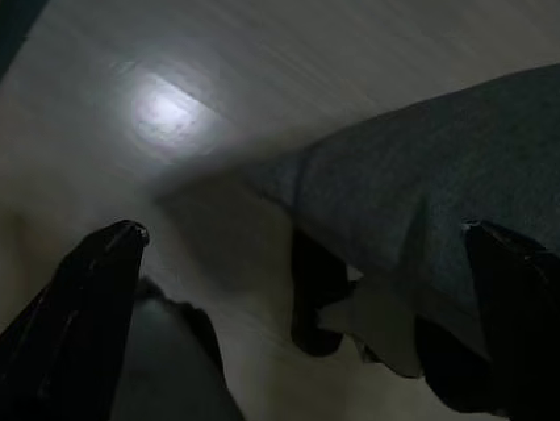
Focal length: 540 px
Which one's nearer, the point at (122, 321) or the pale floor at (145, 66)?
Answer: point at (122, 321)
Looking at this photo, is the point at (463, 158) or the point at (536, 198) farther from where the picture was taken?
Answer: point at (463, 158)
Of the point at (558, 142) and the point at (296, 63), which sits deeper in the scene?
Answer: point at (296, 63)
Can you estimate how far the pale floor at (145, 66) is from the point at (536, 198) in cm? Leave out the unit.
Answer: 53
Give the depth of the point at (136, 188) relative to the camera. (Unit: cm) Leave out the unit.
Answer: 61
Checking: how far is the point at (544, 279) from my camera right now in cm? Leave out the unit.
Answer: 9
